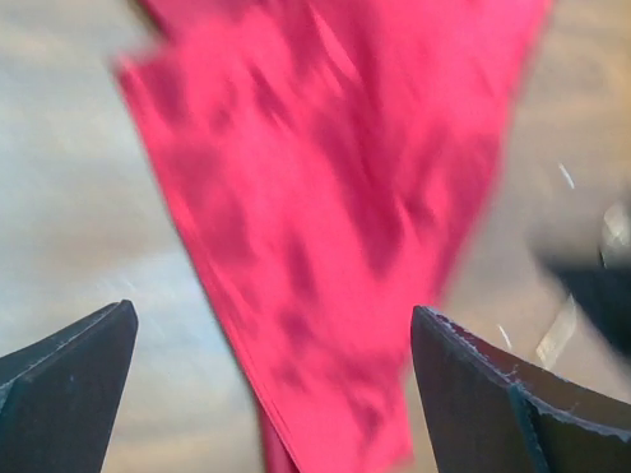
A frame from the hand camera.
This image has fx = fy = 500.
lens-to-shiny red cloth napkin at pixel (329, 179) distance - 31.5 cm
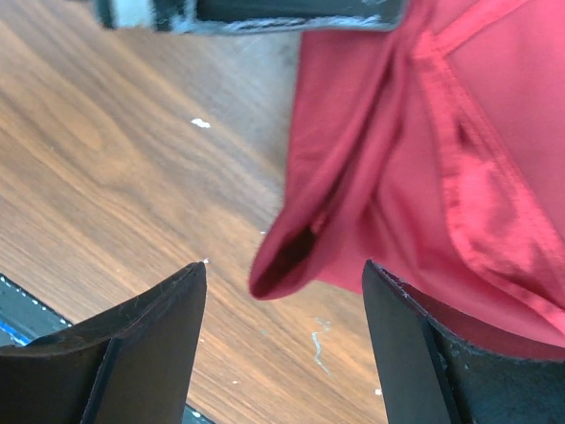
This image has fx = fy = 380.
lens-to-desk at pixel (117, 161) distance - 21.3 cm
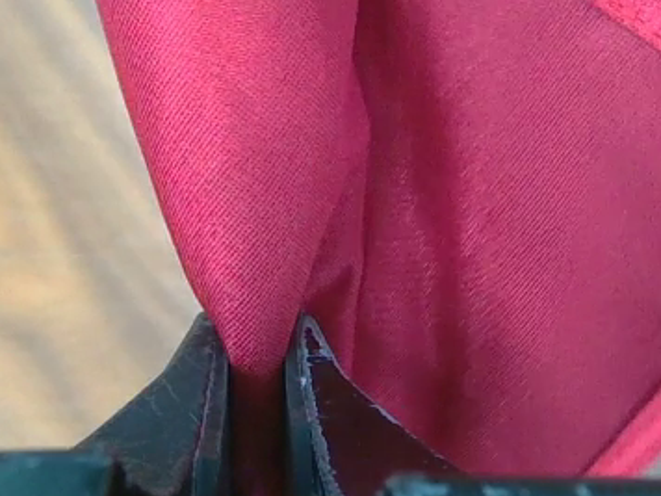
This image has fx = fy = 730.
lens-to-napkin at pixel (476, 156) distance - 13.0 cm
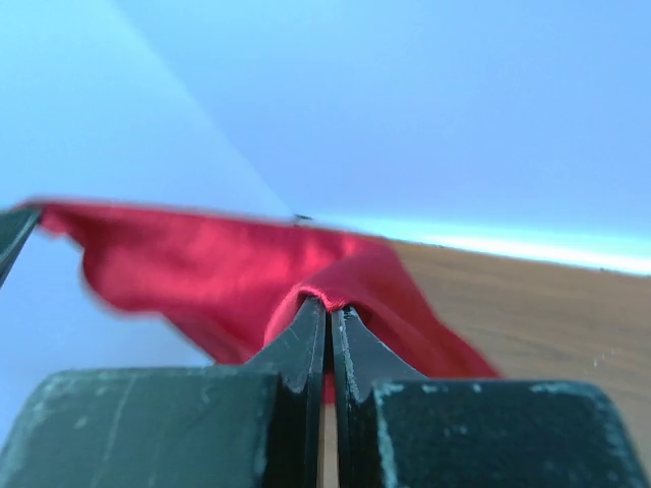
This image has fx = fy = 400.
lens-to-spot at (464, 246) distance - 72.7 cm
